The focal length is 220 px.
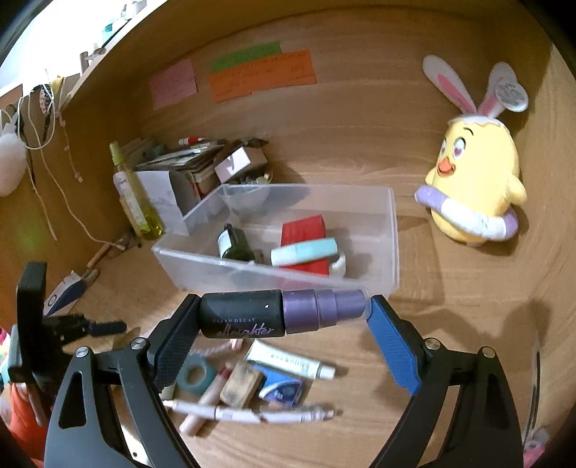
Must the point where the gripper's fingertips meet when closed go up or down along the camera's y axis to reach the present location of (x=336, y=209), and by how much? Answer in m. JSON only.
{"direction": "up", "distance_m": 0.077}

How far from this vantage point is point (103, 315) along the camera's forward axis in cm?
25.1

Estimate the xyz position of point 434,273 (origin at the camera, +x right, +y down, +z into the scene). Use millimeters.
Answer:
(181, 41, 221)

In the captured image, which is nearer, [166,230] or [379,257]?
[379,257]

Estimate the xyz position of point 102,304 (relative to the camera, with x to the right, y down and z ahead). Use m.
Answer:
(-0.309, 0.111, 0.271)

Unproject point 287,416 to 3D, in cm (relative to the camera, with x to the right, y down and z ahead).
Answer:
(0.3, 13.4, 12.8)

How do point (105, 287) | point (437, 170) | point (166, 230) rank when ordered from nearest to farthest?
point (437, 170) < point (105, 287) < point (166, 230)

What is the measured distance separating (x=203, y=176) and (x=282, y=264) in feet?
0.768

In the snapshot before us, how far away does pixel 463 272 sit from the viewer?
0.208 meters

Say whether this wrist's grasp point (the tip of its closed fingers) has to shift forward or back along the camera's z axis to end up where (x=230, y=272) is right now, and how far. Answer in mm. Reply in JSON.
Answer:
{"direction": "forward", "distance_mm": 67}

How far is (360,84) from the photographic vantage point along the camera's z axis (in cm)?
27.3

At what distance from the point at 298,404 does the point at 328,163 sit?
0.366 meters

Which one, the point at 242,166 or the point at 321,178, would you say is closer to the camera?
the point at 242,166

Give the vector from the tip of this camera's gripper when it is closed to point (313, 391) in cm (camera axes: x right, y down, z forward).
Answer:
(2.3, 9.1, 2.4)

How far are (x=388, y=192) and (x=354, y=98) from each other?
174 mm

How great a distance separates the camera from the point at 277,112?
1.145 ft

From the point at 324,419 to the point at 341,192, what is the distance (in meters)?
0.253

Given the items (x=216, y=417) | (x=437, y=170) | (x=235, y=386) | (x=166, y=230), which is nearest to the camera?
(x=216, y=417)

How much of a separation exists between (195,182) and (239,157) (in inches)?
3.60

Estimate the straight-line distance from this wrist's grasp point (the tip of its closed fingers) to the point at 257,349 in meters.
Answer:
0.092

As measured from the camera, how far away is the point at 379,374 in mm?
152

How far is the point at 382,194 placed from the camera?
0.256 metres

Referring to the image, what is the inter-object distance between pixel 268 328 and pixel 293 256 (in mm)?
137

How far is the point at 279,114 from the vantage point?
1.147 ft

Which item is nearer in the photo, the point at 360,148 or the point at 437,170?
the point at 437,170

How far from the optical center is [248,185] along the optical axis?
321 mm

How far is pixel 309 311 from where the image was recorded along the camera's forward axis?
0.104 m
